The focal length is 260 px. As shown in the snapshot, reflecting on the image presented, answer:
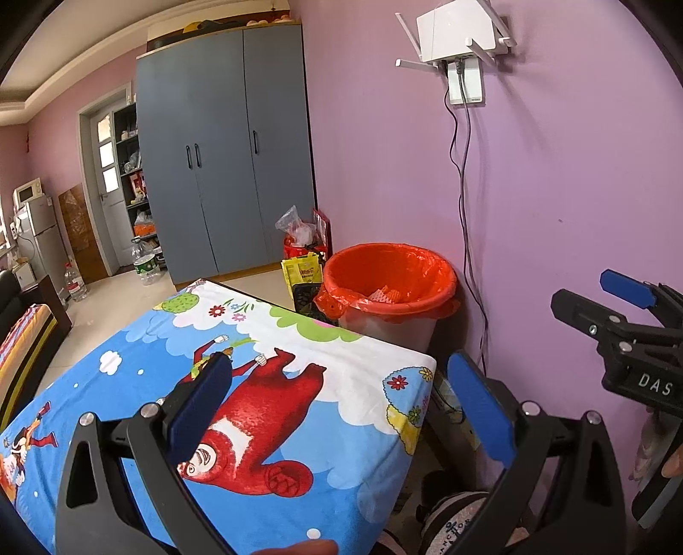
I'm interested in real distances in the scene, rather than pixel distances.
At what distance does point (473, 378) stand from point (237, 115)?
1.854 m

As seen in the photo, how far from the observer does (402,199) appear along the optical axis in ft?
2.199

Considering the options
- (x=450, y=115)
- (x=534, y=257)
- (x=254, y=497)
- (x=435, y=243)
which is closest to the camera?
(x=254, y=497)

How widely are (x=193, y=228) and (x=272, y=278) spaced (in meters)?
0.695

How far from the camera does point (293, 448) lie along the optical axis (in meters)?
0.245

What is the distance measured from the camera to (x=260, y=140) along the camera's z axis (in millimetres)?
1510

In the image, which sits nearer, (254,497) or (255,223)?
(254,497)

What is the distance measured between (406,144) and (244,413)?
647 mm

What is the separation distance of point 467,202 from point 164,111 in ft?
6.114

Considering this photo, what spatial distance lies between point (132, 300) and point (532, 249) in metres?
2.558

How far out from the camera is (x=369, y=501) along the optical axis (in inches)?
7.45

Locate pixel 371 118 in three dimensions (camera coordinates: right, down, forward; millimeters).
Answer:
(97, -510, 711)

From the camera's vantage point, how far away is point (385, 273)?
25.10 inches

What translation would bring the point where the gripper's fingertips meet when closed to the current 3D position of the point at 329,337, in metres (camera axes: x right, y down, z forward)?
(-0.016, 0.055, 0.275)

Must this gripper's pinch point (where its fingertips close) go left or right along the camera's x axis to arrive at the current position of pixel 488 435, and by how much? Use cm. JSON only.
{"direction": "right", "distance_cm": 5.2}

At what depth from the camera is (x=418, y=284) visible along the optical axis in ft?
1.992

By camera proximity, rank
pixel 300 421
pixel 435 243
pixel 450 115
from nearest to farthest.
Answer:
pixel 300 421 → pixel 450 115 → pixel 435 243

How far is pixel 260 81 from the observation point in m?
1.304

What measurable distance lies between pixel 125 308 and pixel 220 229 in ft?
3.703

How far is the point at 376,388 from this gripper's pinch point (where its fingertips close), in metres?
0.213

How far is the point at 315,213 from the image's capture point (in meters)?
1.777

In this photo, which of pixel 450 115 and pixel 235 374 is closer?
pixel 235 374

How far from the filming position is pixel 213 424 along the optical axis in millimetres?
268

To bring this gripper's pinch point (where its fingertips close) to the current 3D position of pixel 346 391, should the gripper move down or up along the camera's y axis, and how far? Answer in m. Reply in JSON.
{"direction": "down", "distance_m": 0.106}

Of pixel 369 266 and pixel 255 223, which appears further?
pixel 255 223

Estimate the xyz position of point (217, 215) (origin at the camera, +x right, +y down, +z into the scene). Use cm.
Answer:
(-85.3, -45.4, 165.0)

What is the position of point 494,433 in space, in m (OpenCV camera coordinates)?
(0.051, 0.051, 0.066)
